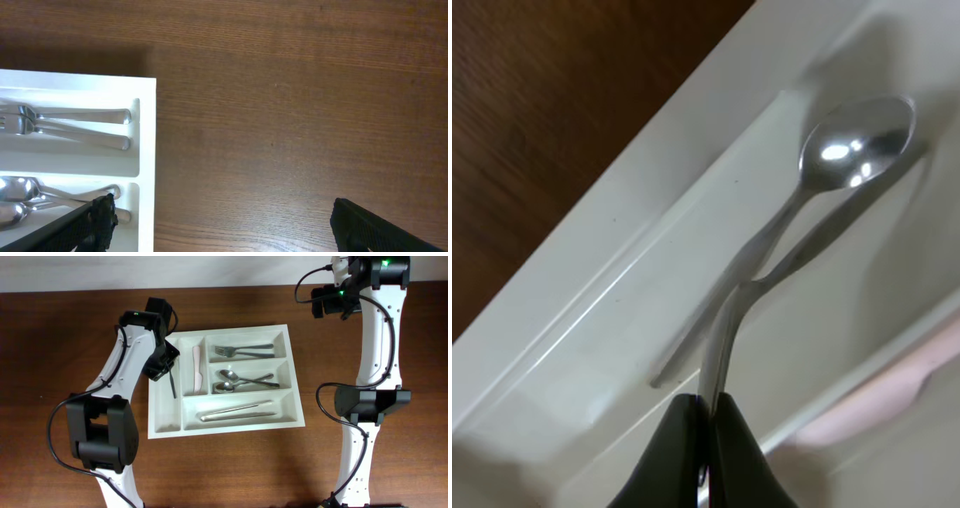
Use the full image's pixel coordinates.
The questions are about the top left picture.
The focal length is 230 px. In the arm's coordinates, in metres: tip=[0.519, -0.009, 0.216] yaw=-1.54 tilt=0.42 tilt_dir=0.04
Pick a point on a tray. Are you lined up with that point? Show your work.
Tray: at (145, 140)
Where the gripper would land: (222, 150)
Error right in the picture ≈ -0.089 m
Error up in the picture ≈ 0.016 m
Picture right, in the arm's axes = (cos(yaw), sin(yaw)) = (cos(-1.54), sin(-1.54)) = (0.031, -1.000)
Picture up, in the arm's axes = (-sin(yaw), cos(yaw)) = (1.000, 0.031)
Move = error right × picture right + error up × picture up = -0.089 × (0.031, -1.000) + 0.016 × (1.000, 0.031) = (0.013, 0.089) m
New position = tip + move = (0.519, -0.009) + (0.013, 0.089) = (0.532, 0.080) m
Distance to move = √(0.013² + 0.089²) = 0.090 m
Lined up (within 0.02 m)? 0.090 ≥ 0.02, so no
